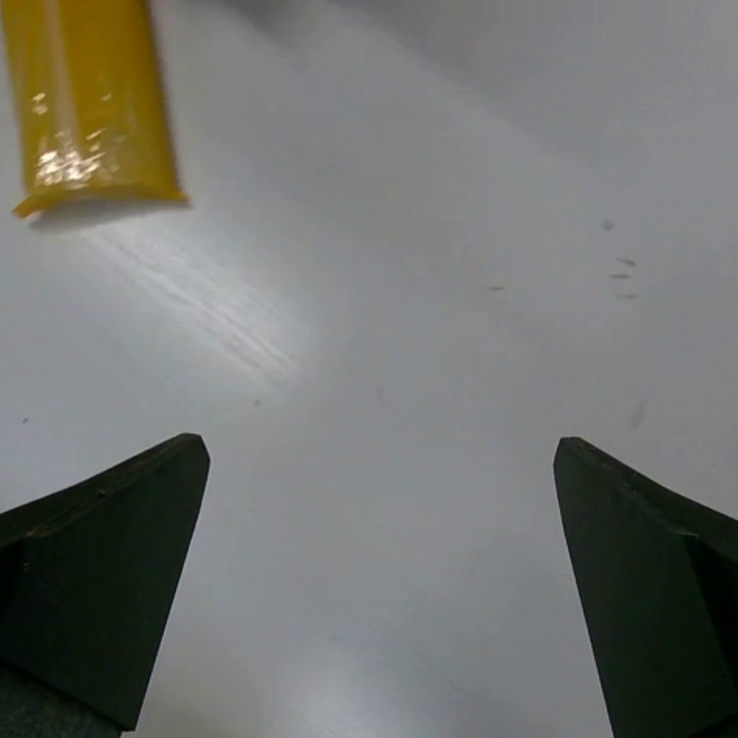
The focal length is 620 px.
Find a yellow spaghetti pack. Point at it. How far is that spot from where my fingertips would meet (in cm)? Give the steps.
Where the fingertips would meet: pixel (378, 449), depth ~ 14.9 cm
Yellow spaghetti pack: pixel (81, 55), depth ~ 36.6 cm
Forward = object depth - fingertip depth = 36.6 - 14.9 = 21.7 cm
Right of the fingertips ~ -18.8 cm
Down from the fingertips ~ -20.9 cm
Distance = sqrt(forward**2 + right**2 + down**2) = sqrt(21.7**2 + (-18.8)**2 + (-20.9)**2) = 35.5 cm
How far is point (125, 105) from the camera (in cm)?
37.0
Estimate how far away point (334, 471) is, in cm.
36.4
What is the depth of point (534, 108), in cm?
41.2
